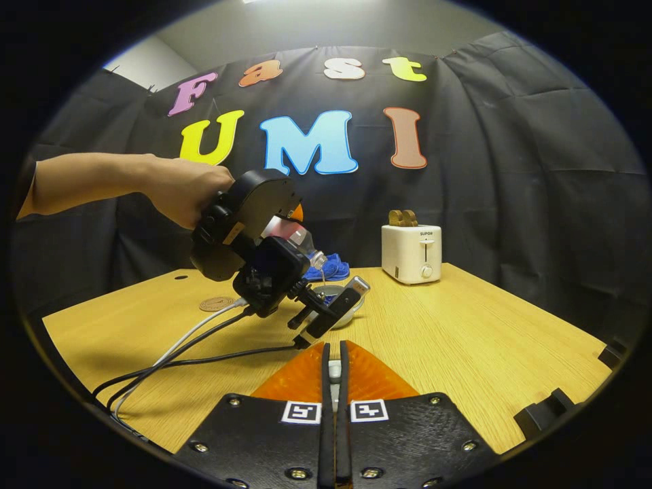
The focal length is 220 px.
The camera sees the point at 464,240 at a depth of 69.8 cm.
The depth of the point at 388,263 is 63.2 cm.
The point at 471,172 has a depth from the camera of 65.2 cm.
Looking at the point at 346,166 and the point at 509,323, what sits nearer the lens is the point at 509,323.
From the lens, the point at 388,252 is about 63.8 cm away.
